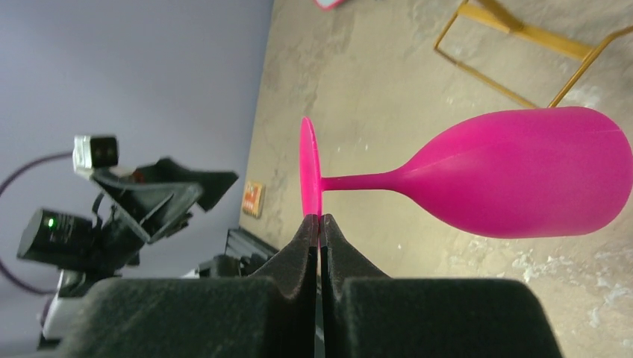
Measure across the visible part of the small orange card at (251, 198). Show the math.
True size: about 8.4 cm
Edge pixels: (250, 215), (254, 182)
Size in pixels = sqrt((254 - 250)^2 + (215 - 182)^2) = 33 px
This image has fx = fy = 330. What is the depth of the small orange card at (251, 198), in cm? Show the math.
Depth = focal length * true size / size in pixels = 330 * 8.4 / 33 = 84.0 cm
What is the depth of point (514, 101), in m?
0.334
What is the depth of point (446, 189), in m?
0.143
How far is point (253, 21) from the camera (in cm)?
91.5
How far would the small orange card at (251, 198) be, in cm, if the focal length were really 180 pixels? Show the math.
Depth = focal length * true size / size in pixels = 180 * 8.4 / 33 = 45.8 cm
